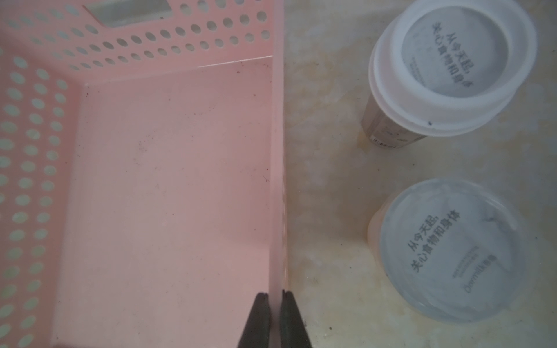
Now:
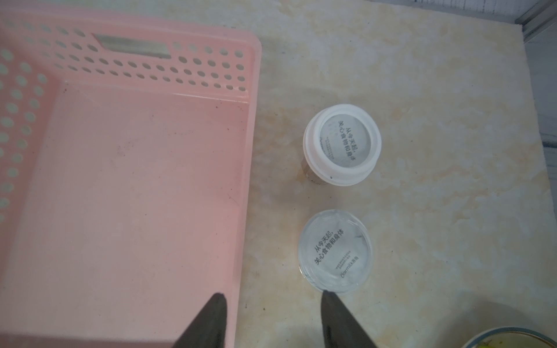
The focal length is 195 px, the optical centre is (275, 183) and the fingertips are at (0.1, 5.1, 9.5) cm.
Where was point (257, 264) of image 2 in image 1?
[314, 268]
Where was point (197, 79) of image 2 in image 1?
[209, 36]
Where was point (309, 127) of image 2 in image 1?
[378, 47]
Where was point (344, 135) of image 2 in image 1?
[445, 47]
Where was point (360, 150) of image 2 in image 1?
[480, 67]
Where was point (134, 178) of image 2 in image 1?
[157, 175]
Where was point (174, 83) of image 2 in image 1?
[185, 52]
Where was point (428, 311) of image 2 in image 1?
out of view
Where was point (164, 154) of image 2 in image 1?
[185, 141]
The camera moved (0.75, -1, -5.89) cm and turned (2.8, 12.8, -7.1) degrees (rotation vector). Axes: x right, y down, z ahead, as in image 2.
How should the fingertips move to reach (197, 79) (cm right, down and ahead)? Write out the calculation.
In image 1: (209, 36)
Lens distortion: small
Without the rotation = (209, 36) rotated by (-2.8, -12.8, 7.1) degrees = (180, 27)
Parallax in y = 27 - 79 = -52 px
Pixels from centre = 27 - 183 = -156 px
Depth = (focal length · move down - pixels from centre · move ahead) / parallax = (195 · (-1) - (-156) · (-5.89)) / (-52) = (-195 - 918.84) / (-52) = -1113.84 / (-52) = 21.4 cm
Right of the camera ≈ -8.4 cm
Down from the camera ≈ -10.8 cm
From the fingertips = (right, down, depth) - fingertips = (-8.4, -10.8, 21.4) - (0.1, 5.1, 9.5) = (-8.5, -15.9, 11.9) cm
Between the fingers? no
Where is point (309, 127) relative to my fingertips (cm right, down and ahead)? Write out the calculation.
In image 1: (378, 47)
Lens distortion: small
Without the rotation = (378, 47) rotated by (-2.8, -12.8, 7.1) degrees = (339, 82)
Parallax in y = 82 - 127 = -45 px
Pixels from centre = 82 - 183 = -101 px
Depth = (focal length · move down - pixels from centre · move ahead) / parallax = (195 · (-1) - (-101) · (-5.89)) / (-45) = (-195 - 594.89) / (-45) = -789.89 / (-45) = 17.6 cm
Right of the camera ≈ 3.1 cm
Down from the camera ≈ -4.7 cm
From the fingertips = (right, down, depth) - fingertips = (3.1, -4.7, 17.6) - (0.1, 5.1, 9.5) = (3.0, -9.8, 8.1) cm
Between the fingers? no
